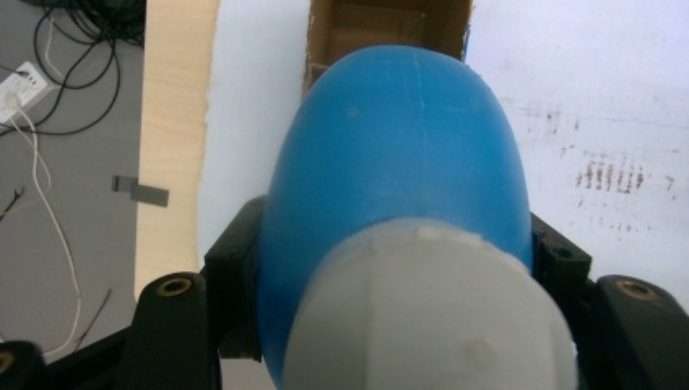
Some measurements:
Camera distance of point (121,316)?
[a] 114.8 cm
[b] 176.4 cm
a
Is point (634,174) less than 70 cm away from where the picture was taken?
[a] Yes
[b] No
a
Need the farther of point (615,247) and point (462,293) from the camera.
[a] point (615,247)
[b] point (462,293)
a
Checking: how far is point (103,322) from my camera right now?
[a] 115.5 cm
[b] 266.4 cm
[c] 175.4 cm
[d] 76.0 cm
a
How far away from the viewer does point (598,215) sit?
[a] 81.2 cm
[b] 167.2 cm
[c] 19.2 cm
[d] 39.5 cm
d
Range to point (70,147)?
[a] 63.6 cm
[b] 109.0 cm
b
